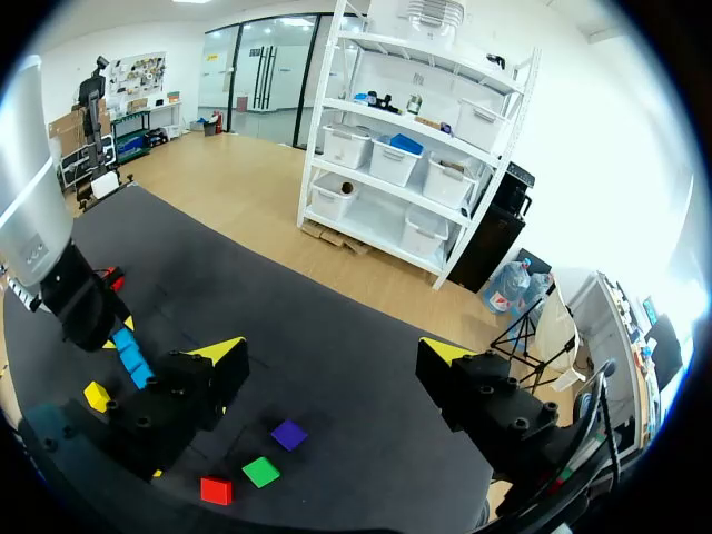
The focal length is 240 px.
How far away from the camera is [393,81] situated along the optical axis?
1.295 meters

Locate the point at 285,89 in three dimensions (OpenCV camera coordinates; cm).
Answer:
(-79.2, -241.9, 264.1)

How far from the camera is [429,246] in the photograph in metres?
1.466

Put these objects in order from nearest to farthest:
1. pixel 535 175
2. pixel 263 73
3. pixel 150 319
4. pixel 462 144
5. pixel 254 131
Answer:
1. pixel 150 319
2. pixel 462 144
3. pixel 535 175
4. pixel 263 73
5. pixel 254 131

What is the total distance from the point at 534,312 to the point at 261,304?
1445mm

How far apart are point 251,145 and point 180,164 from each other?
3.641 feet

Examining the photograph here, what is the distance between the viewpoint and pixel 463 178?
1.113 m

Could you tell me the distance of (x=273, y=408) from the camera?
0.249 meters

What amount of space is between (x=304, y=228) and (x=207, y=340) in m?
1.496

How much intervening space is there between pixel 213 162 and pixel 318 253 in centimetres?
191.5

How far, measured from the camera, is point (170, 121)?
2531 mm

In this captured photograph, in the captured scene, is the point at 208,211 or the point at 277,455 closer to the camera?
the point at 277,455

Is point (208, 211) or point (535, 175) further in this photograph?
point (208, 211)

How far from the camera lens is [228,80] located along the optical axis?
2612mm

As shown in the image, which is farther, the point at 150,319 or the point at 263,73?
the point at 263,73

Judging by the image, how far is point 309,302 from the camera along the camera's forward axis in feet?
1.289

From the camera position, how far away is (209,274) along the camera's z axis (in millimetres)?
387

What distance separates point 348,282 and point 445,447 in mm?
1233

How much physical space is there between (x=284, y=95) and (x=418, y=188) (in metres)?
2.685

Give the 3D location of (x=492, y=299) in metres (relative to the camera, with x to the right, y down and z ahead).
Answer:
(1.107, 0.296, 1.451)

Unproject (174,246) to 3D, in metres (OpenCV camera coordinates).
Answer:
(-0.358, -0.028, 0.412)

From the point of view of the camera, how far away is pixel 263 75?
2.524 metres

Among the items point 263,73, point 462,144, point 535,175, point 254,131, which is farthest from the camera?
point 254,131
